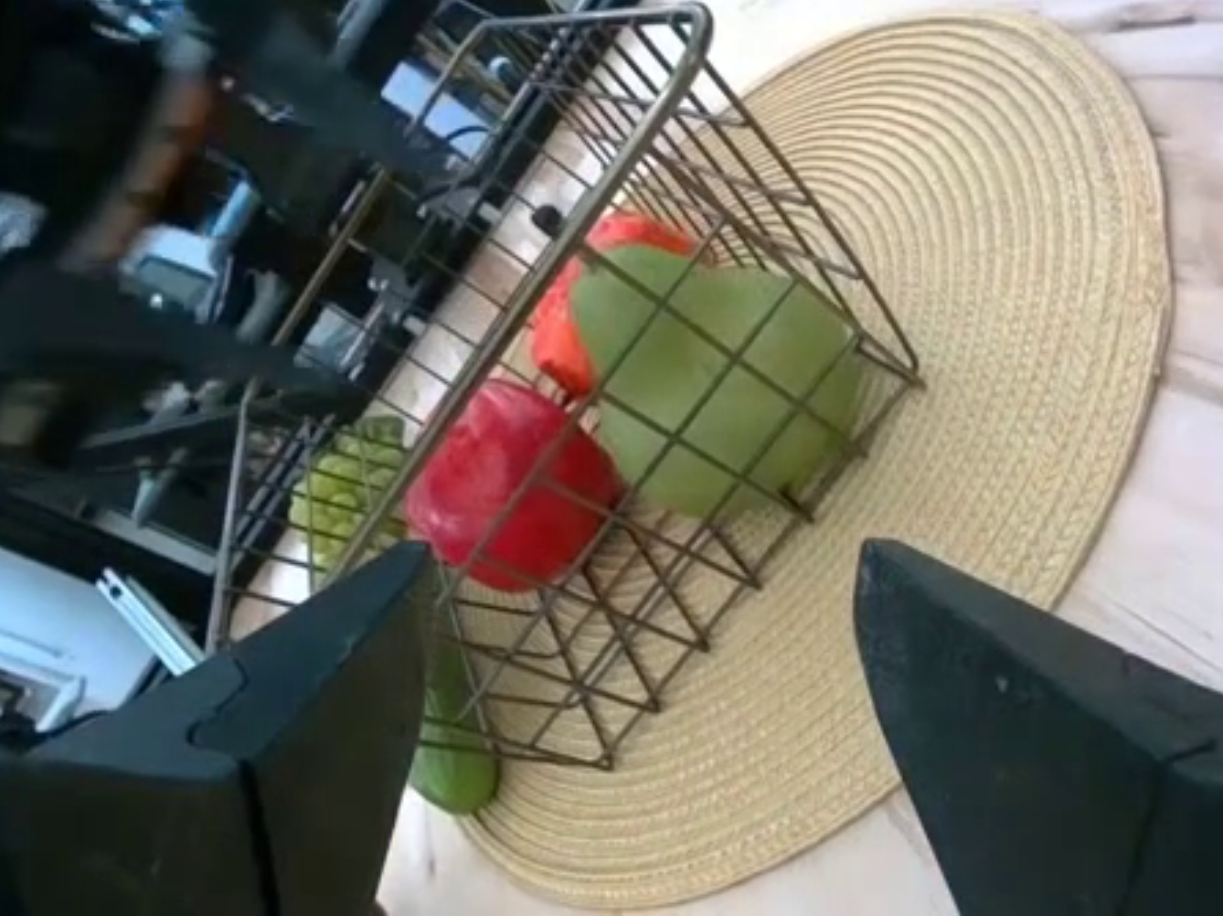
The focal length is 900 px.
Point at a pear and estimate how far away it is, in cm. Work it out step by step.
Position in the image: (656, 368)
Opposite edges: (681, 510), (731, 268)
Span in the image = sqrt((731 - 681)^2 + (510 - 268)^2) = 247 px
True span: about 7.2 cm
Depth = focal length * true span / span in the image = 900 * 7.2 / 247 = 26.2 cm
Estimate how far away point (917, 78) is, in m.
0.340
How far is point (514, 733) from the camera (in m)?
0.343
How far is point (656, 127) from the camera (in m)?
0.176
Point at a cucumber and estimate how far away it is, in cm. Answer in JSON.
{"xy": [456, 777], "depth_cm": 32.6}
